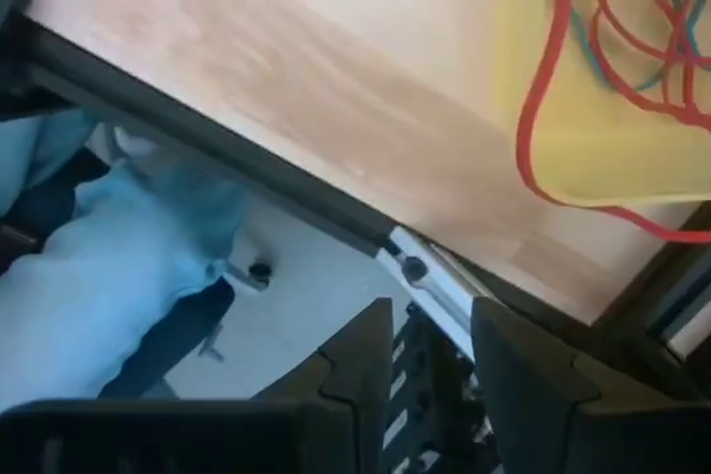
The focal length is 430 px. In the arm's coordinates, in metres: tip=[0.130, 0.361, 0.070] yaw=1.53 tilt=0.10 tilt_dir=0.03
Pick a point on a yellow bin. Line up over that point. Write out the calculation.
Yellow bin: at (618, 156)
Where the gripper would land: (416, 197)
Error right in the image ≈ 0.082 m
Error up in the image ≈ 0.019 m
Image right, in the arm's axes = (cos(yaw), sin(yaw)) = (cos(1.53), sin(1.53)) = (0.041, 0.999)
Image up, in the arm's axes = (-sin(yaw), cos(yaw)) = (-0.999, 0.041)
Move = error right * image right + error up * image up = 0.082 * (0.041, 0.999) + 0.019 * (-0.999, 0.041) = (-0.016, 0.083) m
Goal = tip + move = (0.130, 0.361) + (-0.016, 0.083) = (0.114, 0.444) m
Length of the move = sqrt((-0.016)^2 + 0.083^2) = 0.085 m
Lined up before moving (within 0.02 m)? 0.085 >= 0.02, so no
